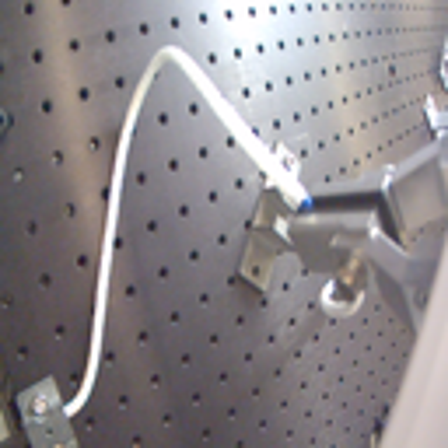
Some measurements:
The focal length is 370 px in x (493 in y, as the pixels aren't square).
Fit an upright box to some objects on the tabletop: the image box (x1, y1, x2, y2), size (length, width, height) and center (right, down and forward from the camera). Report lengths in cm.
- metal bracket: [238, 189, 290, 290], [5.5, 3.1, 2.8], [3.7, 1.1, 27.6] cm

